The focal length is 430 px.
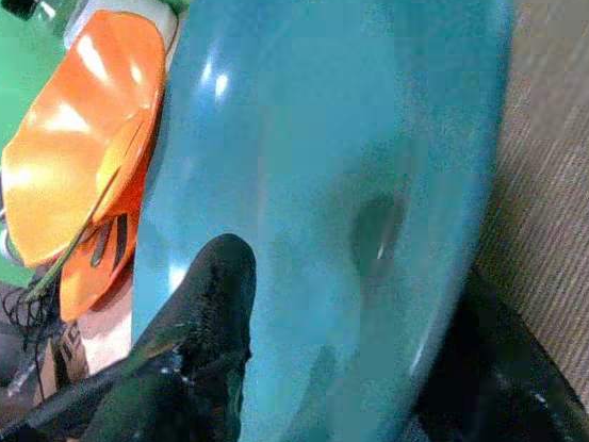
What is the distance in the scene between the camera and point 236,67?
212mm

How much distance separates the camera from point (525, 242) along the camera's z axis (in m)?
0.100

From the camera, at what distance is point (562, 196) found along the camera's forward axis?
0.097m

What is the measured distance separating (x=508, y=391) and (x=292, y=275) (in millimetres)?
75

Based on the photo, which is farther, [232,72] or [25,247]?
[25,247]

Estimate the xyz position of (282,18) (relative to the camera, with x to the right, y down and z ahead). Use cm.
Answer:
(-0.5, -8.0, 16.9)

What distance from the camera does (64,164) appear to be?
35.6 cm

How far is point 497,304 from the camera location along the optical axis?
0.077 m

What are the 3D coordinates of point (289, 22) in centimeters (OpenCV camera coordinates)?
(-0.2, -7.6, 16.5)

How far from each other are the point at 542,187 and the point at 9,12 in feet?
1.690

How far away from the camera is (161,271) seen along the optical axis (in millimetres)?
222

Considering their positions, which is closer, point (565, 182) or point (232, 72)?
point (565, 182)

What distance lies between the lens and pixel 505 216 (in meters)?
0.107

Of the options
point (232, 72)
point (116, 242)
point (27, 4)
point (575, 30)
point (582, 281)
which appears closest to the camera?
point (582, 281)

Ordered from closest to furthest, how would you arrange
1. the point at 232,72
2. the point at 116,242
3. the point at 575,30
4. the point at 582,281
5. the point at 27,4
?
1. the point at 582,281
2. the point at 575,30
3. the point at 232,72
4. the point at 116,242
5. the point at 27,4

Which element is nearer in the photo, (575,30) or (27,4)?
(575,30)

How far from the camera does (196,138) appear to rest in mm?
226

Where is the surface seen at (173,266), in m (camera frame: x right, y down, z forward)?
(-0.062, 0.023, 0.220)

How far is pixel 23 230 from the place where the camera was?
31.8cm

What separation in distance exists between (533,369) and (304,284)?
68mm

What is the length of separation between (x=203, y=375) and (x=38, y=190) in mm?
346

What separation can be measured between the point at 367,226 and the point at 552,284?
42 millimetres

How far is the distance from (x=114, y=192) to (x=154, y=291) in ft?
0.187
